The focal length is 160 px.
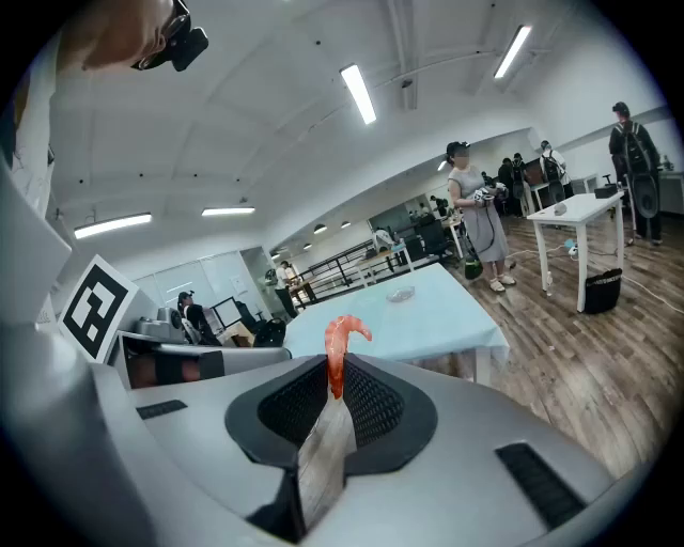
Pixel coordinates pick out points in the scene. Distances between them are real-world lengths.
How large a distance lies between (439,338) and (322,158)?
165.48 inches

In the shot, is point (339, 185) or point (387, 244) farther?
point (339, 185)

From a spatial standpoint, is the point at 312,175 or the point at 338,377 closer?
the point at 338,377

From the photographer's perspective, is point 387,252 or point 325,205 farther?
point 325,205

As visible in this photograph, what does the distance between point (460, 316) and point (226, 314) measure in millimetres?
3068

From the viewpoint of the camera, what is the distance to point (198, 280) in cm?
278.8

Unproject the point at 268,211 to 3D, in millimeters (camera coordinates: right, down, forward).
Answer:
(-2056, -1892, 4242)

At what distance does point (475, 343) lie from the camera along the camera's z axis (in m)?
0.354

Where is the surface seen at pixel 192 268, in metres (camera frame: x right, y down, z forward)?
(-3.129, -0.179, 2.742)

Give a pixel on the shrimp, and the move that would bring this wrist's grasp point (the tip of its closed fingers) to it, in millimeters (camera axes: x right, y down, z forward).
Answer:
[340,345], offset (7, -6, 1)

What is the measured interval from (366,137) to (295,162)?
68.42 inches

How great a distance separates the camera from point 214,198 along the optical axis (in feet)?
9.651

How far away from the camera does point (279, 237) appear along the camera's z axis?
4.402 meters

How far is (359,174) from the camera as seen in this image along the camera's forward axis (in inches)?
126.75

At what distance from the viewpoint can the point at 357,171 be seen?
3.214 metres

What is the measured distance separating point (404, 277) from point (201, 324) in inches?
99.23

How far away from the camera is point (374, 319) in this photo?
0.733 metres

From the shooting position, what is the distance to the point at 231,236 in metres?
3.650
